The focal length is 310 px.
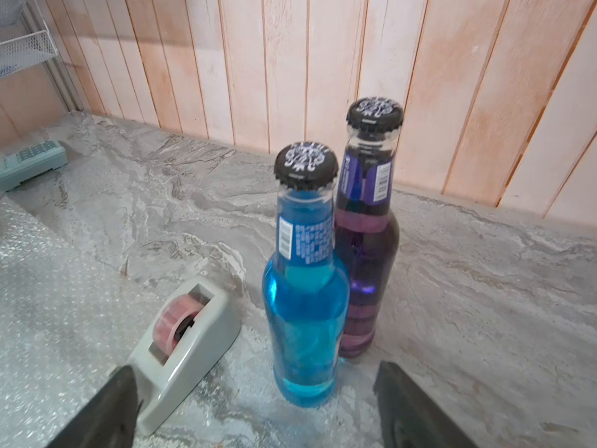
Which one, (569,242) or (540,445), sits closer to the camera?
(540,445)

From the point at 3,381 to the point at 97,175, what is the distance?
1.094 feet

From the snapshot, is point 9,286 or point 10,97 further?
point 10,97

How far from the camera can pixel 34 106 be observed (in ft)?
2.089

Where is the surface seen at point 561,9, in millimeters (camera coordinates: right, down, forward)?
(238, -183, 307)

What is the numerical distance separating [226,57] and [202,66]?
57 mm

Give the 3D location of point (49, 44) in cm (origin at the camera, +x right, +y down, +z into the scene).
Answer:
(-53.2, -35.8, 58.6)

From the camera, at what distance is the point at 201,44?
1.584 feet

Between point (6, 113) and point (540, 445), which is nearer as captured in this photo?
point (540, 445)

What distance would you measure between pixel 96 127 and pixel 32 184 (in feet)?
0.634

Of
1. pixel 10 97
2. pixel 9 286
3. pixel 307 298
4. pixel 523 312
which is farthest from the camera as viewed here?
pixel 10 97

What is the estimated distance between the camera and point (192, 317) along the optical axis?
26.6 centimetres

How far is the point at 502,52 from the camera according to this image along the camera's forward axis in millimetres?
342

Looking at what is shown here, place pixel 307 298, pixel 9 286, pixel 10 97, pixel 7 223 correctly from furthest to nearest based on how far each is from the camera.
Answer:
pixel 10 97 > pixel 7 223 > pixel 9 286 > pixel 307 298

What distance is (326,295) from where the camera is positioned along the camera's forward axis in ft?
0.579

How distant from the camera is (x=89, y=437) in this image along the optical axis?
66 millimetres

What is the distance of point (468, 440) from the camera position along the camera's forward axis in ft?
0.236

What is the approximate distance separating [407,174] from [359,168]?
12.45 inches

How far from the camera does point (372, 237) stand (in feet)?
0.667

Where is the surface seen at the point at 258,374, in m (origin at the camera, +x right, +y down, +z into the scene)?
(-0.038, 0.125, 0.288)

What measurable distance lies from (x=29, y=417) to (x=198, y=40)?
0.498m

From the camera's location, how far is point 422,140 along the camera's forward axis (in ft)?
1.402

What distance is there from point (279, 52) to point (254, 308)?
33.2 cm
